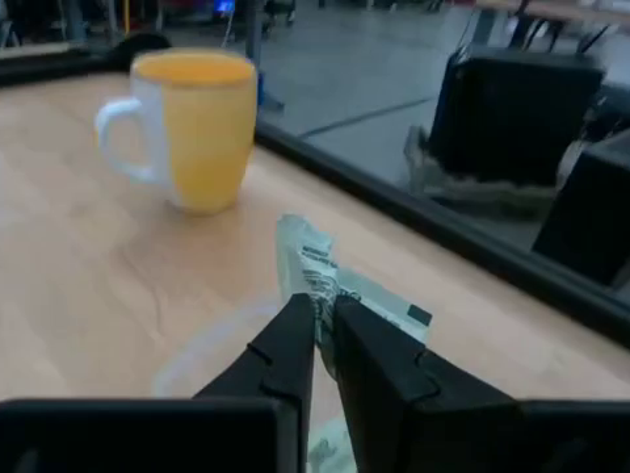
[INFO] the rounded-rectangular bin seen at (201, 354) ↔ the surface at (108, 368) distance (cm): 4.8
[INFO] lens-to-rounded-rectangular bin seen at (201, 354) distance (cm): 22.7
[INFO] the surface at (32, 375) distance from lens (cm): 20.0
[INFO] the surface at (378, 310) vs the surface at (19, 206) farther: surface at (19, 206)
[INFO] sensor-to-surface at (108, 368) distance (cm): 21.0
